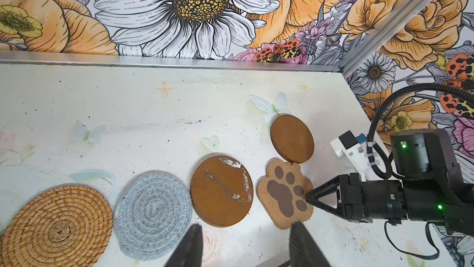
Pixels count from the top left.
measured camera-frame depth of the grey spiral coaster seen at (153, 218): 32cm
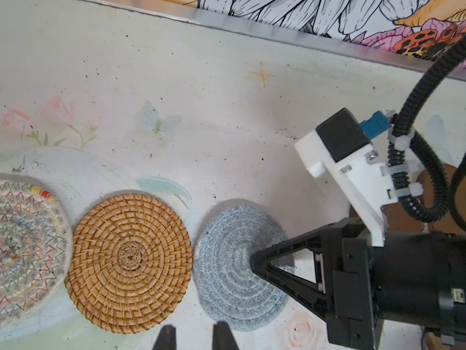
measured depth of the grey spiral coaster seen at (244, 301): 26cm
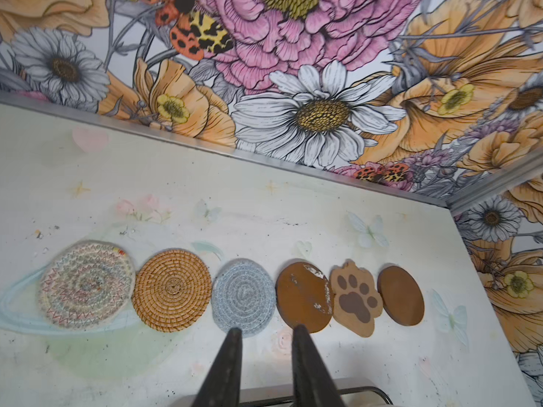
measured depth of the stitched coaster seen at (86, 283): 32cm
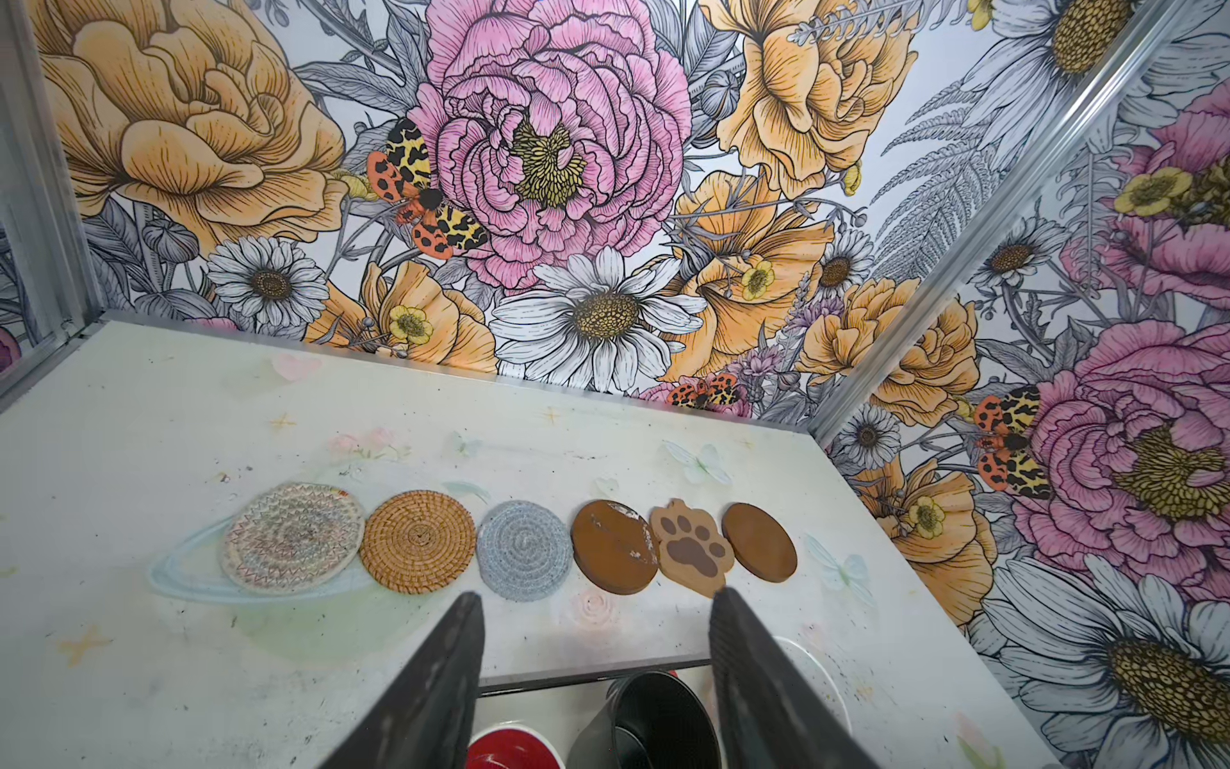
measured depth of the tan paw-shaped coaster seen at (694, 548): 55cm
